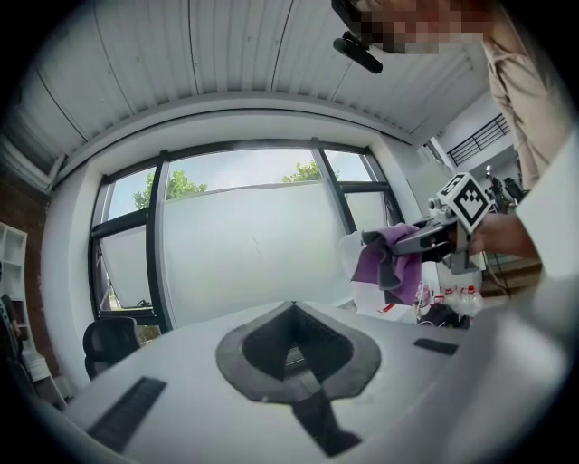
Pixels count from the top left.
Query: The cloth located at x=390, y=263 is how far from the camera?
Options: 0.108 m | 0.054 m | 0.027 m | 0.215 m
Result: 0.215 m
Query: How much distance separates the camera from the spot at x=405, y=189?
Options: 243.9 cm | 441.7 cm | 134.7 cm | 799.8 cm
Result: 134.7 cm
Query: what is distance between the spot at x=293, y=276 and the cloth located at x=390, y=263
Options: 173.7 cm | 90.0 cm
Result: 90.0 cm
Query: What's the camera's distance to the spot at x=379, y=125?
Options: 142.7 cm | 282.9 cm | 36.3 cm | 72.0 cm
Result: 142.7 cm
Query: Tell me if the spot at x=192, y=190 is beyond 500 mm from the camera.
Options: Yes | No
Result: Yes
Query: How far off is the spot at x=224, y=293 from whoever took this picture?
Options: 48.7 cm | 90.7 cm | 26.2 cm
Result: 90.7 cm
